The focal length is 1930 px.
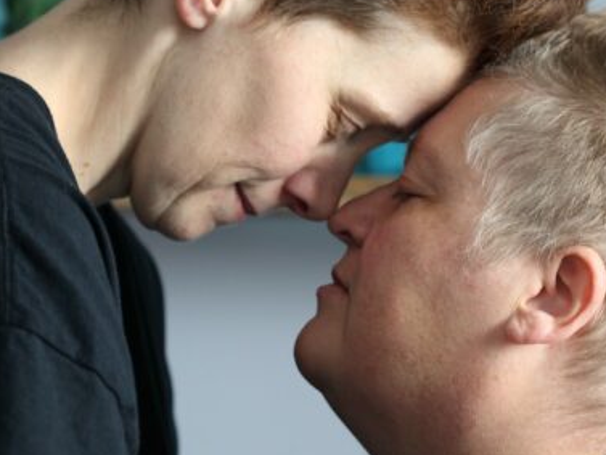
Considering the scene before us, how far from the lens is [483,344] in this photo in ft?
3.86

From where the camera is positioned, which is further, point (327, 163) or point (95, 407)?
point (327, 163)

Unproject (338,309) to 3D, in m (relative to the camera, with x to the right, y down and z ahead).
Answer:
(0.02, 0.05, 1.26)

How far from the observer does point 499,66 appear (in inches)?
48.3

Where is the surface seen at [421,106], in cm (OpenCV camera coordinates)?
(8, -8, 124)

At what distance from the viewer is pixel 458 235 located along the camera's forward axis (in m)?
1.20

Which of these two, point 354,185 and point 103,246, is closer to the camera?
point 103,246

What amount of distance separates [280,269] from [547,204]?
1.02m

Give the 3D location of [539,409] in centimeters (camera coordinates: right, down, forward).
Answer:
(14, 11, 116)

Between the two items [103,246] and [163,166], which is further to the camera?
[163,166]

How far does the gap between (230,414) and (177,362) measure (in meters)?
0.08

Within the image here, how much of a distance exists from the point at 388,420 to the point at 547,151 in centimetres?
20

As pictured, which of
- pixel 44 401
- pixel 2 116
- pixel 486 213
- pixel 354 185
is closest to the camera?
pixel 44 401

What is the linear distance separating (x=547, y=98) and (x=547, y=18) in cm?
7

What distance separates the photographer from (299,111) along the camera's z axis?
1180 millimetres

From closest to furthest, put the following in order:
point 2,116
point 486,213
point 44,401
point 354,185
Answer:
point 44,401 < point 2,116 < point 486,213 < point 354,185

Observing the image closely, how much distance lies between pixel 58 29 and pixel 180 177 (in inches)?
4.7

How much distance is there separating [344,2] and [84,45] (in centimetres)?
16

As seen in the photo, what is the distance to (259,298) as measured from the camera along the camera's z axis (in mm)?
2165

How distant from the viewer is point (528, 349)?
3.82 feet

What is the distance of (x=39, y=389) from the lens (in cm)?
85

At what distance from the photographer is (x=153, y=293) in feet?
4.61

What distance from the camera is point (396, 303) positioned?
3.97ft
